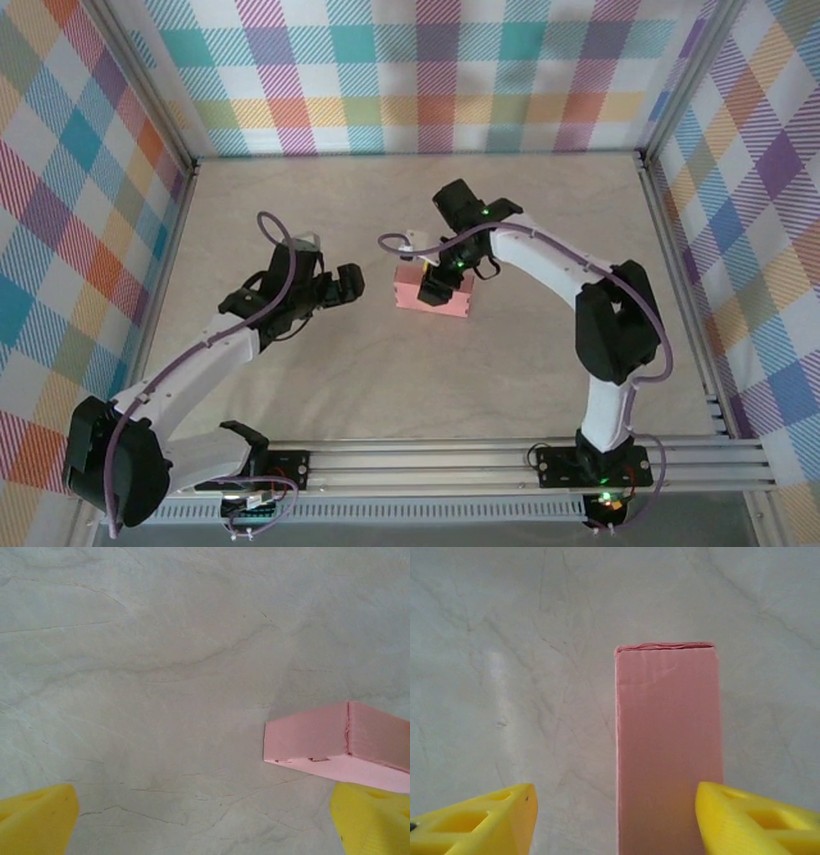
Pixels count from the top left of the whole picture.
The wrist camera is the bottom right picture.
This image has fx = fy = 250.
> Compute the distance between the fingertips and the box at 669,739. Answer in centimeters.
roughly 2.9 cm
